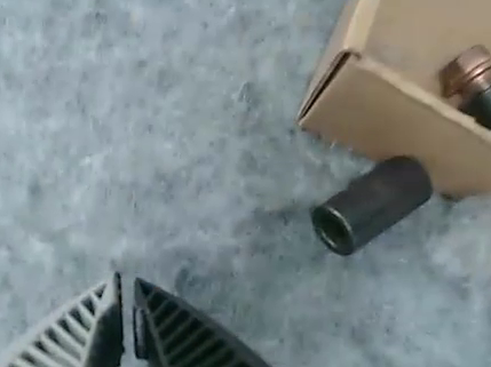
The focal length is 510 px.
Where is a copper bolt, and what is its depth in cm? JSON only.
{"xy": [467, 76], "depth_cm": 16.4}
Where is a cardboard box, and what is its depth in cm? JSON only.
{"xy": [418, 7], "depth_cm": 18.0}
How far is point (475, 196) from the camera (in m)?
0.157
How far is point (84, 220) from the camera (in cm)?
15.0
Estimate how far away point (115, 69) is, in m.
0.164
